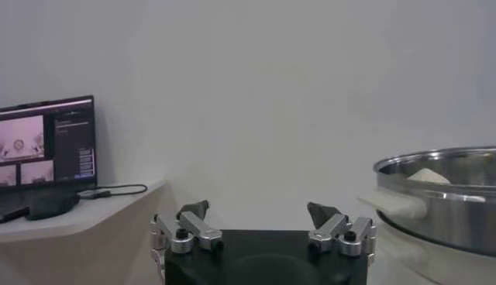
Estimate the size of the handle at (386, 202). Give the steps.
Actual span ≈ 8.3 cm
Edge pixels: (361, 195), (426, 213)
Span in pixels = √((426 - 361)² + (213 - 195)²) = 67 px
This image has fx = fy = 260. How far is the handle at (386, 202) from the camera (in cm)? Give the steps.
Depth = focal length × actual span / span in pixels = 260 × 8.3 / 67 = 32.2 cm
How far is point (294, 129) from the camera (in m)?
0.680
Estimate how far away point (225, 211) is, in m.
0.709
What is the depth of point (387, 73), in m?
0.652
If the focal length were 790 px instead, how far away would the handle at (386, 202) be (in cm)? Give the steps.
Depth = focal length × actual span / span in pixels = 790 × 8.3 / 67 = 97.9 cm
